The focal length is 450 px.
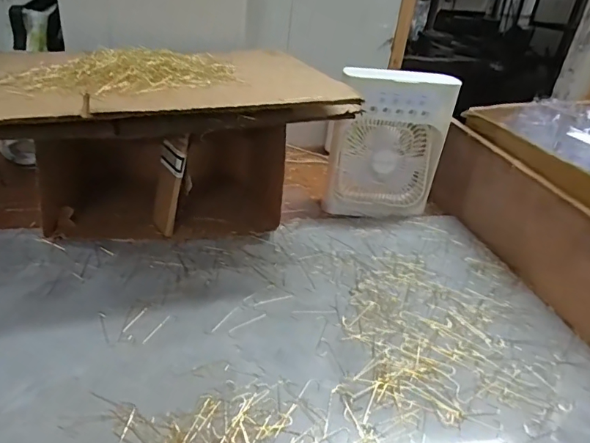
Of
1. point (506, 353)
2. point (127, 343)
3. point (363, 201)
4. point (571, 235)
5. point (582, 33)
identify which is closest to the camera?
point (127, 343)

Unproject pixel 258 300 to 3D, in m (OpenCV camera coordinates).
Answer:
(-0.049, 0.104, 0.591)

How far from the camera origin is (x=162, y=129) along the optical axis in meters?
0.570

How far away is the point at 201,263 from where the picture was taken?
65.2 centimetres

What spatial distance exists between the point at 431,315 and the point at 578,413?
0.181m

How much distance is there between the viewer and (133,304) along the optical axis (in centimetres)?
56.1

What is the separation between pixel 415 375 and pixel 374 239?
0.285 m

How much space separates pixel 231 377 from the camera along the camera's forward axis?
481 mm

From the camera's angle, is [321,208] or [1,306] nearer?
[1,306]

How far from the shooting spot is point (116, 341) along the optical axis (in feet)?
1.667

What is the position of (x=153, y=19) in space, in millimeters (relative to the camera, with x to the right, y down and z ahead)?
(-281, -401, 869)

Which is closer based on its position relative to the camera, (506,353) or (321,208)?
(506,353)

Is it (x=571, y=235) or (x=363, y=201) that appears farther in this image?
(x=363, y=201)

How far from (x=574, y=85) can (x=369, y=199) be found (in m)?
1.098

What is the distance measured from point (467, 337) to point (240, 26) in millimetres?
691

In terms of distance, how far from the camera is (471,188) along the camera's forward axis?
0.842 metres

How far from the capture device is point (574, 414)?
505mm

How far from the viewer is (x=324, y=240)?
29.04 inches

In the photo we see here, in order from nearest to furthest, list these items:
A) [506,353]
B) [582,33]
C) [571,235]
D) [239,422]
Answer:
[239,422] < [506,353] < [571,235] < [582,33]

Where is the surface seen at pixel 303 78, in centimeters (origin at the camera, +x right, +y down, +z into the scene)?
(1.0, -19.5, 61.1)

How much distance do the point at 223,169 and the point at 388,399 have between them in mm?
551

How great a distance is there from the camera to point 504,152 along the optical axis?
751 mm

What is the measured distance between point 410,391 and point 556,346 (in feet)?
0.751
